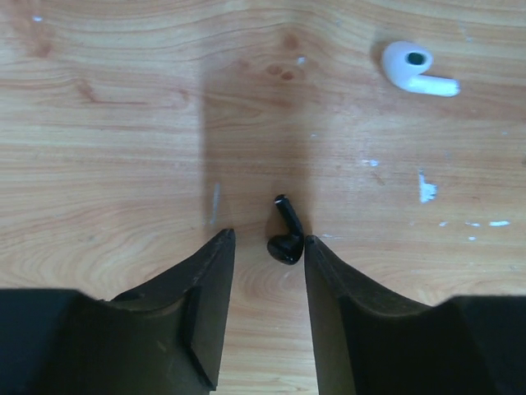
Is the black earbud at <288, 248> located on the left relative to the gripper in this image?
=> no
Looking down the gripper's axis, how far ahead of the tips is the white earbud at <415, 70>? Report lengths in mm. Roughly is fine.
=> approx. 19mm
Test item: indicate whether the white earbud at <415, 70> is located left or right of the gripper.
=> right
